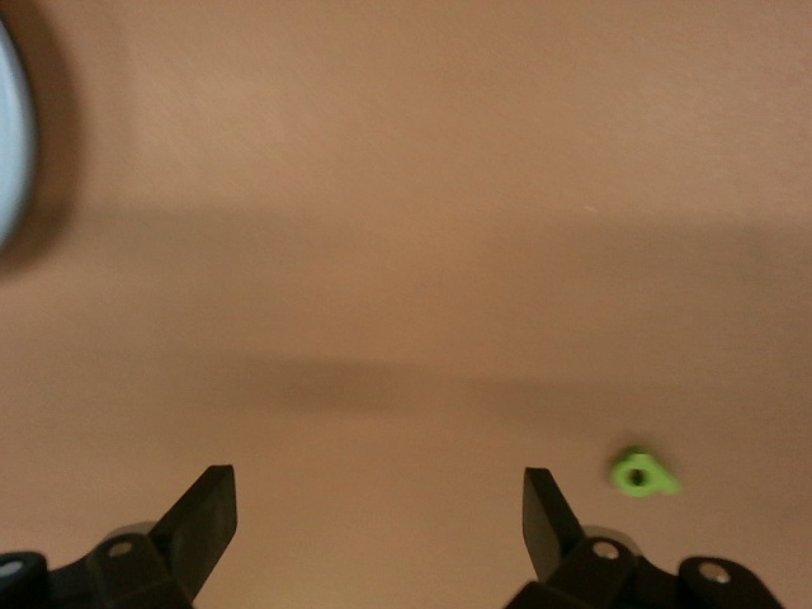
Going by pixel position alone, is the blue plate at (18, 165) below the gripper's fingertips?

No.

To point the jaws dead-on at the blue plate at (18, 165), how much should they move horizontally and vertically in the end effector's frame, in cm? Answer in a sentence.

Shift 18.3 cm to the left and 12.6 cm up.

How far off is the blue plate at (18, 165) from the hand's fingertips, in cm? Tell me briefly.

About 23.9 cm from the blue plate.

